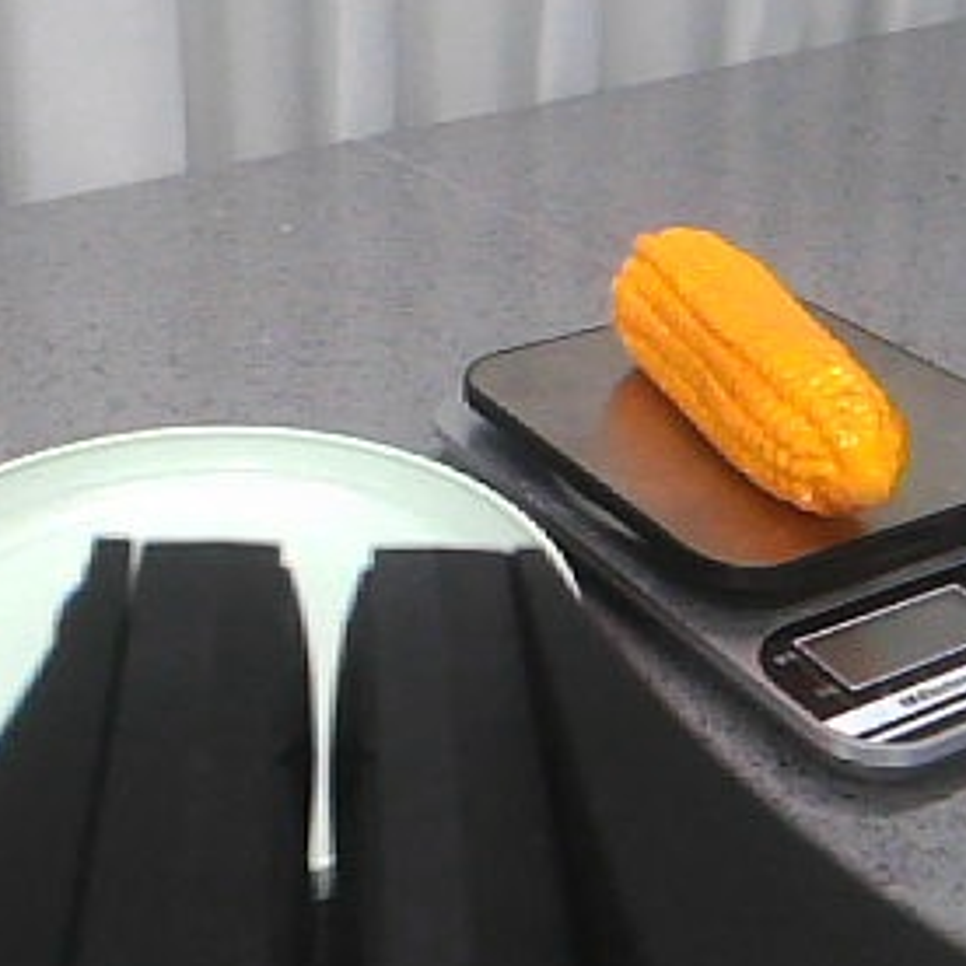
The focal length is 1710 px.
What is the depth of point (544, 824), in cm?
8.8
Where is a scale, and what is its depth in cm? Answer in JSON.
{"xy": [908, 628], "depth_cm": 42.8}
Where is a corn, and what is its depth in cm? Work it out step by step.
Position in the image: (715, 327)
Endpoints: (699, 430), (815, 318)
Apparent size = √((815 − 699)² + (430 − 318)²) = 161 px
Real size ≈ 4.4 cm
Distance from the camera = focal length × real size / apparent size = 1710 × 4.4 / 161 = 46.7 cm
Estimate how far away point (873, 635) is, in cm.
42.6
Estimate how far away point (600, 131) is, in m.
0.89
